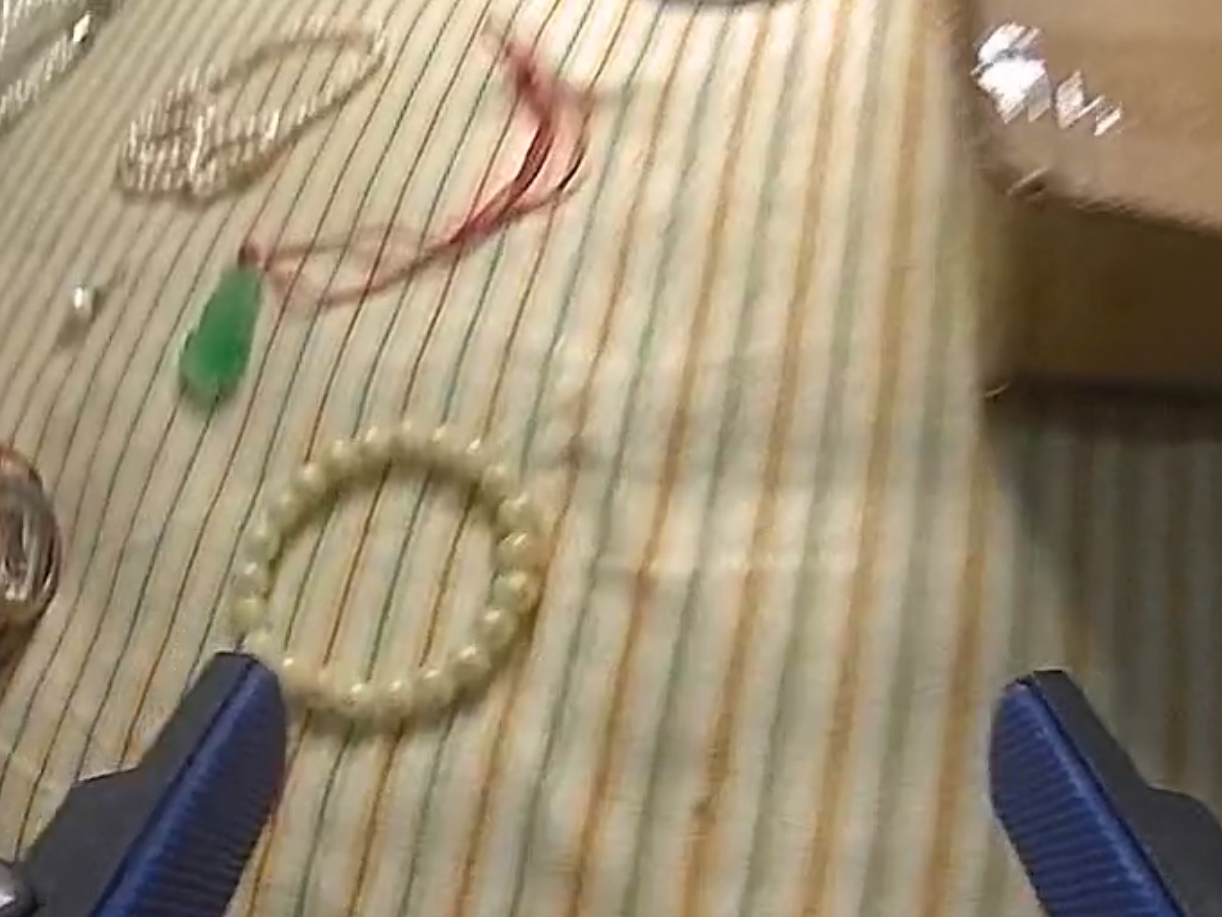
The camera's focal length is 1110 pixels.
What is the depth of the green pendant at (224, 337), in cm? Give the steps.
Physical size ≈ 3.3 cm
Endpoints: (192, 402), (258, 270)
Size in the image = √((258 - 192)² + (402 - 270)²) = 148 px
Depth = focal length · physical size / size in the image = 1110 · 3.3 / 148 = 24.8 cm
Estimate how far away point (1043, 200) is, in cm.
13.9
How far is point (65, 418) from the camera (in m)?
0.236
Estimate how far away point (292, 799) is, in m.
0.182
